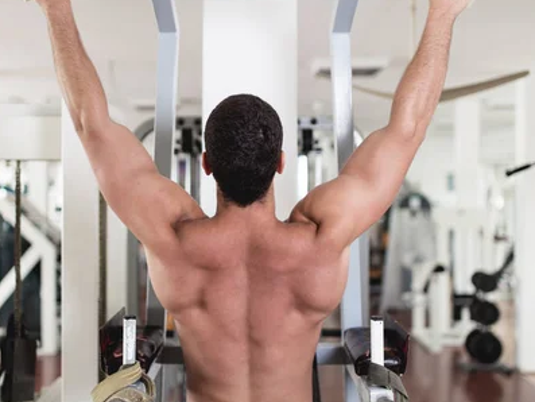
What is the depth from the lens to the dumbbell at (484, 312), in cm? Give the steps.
Opposite edges: (469, 312), (500, 312)
Real span across the view: about 21.8 cm
Span in pixels = 500 - 469 = 31 px
Focal length: about 630 px
Depth = focal length * real span / span in pixels = 630 * 21.8 / 31 = 443.0 cm
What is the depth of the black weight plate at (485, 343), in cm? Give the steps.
Opposite edges: (464, 346), (502, 346)
Real span across the view: about 27.4 cm
Span in pixels = 502 - 464 = 38 px
Depth = focal length * real span / span in pixels = 630 * 27.4 / 38 = 454.3 cm
